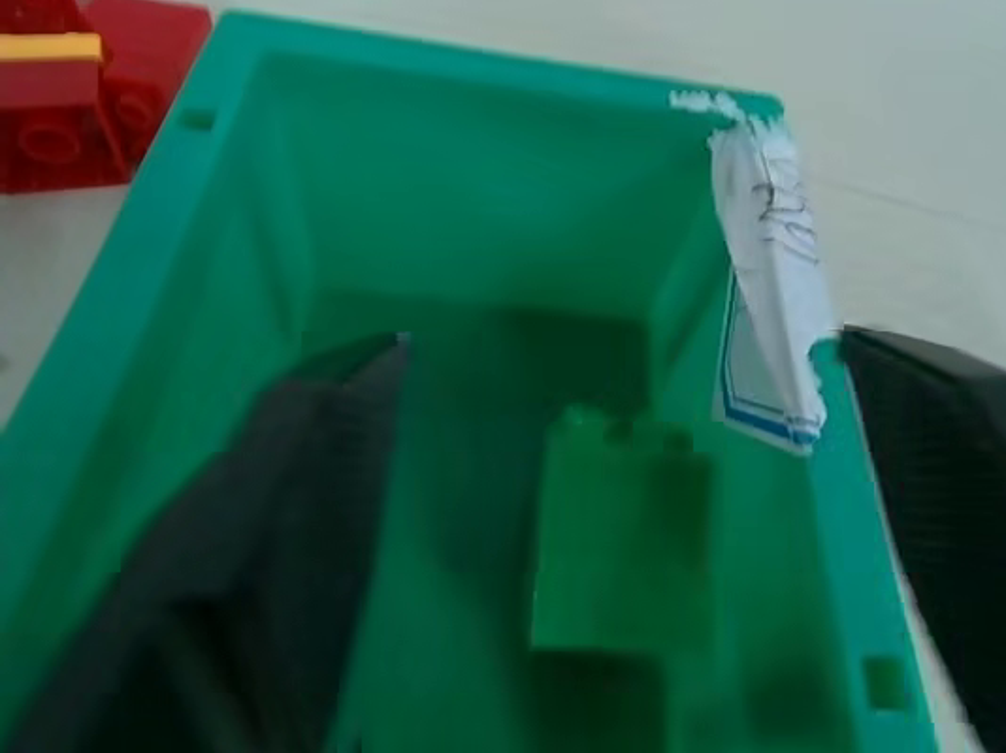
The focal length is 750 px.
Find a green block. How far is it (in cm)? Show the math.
Pixel: (626, 494)
Opposite edges: (539, 527), (708, 537)
Size in pixels = sqrt((708 - 539)**2 + (537 - 527)**2) = 169 px
True size ~ 3.4 cm
Depth = focal length * true size / size in pixels = 750 * 3.4 / 169 = 15.1 cm
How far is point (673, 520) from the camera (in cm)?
15.0
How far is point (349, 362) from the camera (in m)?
0.085
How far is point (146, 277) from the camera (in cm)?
11.7
